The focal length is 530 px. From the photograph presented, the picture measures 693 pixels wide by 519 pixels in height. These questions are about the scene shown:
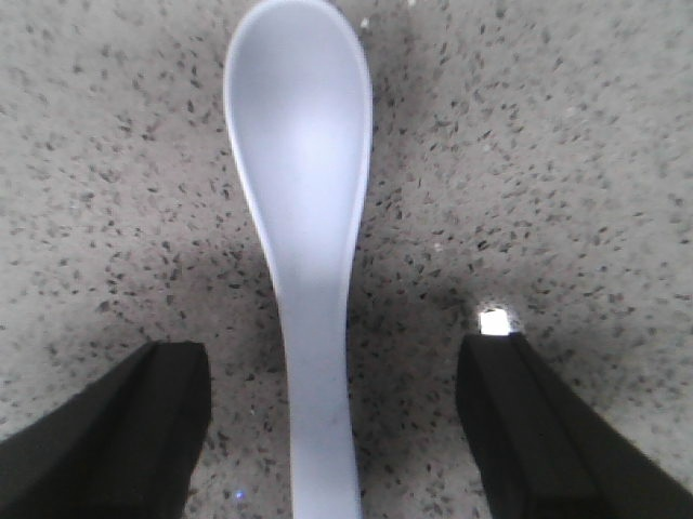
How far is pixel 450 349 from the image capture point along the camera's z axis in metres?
0.15

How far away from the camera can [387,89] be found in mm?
155

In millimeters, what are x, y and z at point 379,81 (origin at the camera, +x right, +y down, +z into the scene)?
(13, -46, 155)

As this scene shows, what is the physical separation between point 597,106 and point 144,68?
0.13 meters

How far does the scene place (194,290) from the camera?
0.16 metres

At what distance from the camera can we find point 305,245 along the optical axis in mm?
139

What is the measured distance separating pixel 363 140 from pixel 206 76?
0.174 ft

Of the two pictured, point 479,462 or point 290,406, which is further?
point 290,406

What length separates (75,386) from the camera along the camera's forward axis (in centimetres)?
15.6

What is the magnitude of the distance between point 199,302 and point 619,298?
0.12 metres

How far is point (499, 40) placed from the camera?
15.4cm

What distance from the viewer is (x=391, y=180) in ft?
0.51

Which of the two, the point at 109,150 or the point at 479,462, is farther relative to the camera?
the point at 109,150

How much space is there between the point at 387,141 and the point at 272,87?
3.7cm

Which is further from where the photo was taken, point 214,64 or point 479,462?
point 214,64

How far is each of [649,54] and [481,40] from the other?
48mm

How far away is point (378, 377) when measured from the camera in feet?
0.51

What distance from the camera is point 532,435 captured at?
0.08m

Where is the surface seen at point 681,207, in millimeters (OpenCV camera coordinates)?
(98, -9, 152)

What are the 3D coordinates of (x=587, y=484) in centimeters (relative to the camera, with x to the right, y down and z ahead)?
(3.4, 3.3, 7.3)
